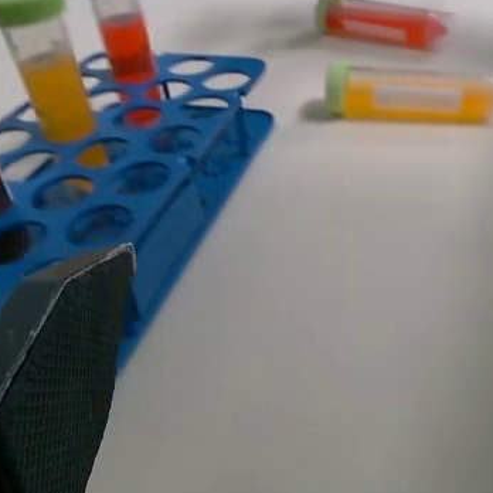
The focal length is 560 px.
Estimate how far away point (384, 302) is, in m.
0.241
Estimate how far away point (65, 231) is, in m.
0.232
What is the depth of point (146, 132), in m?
0.292
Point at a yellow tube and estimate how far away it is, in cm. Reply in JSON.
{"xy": [376, 94], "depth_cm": 35.8}
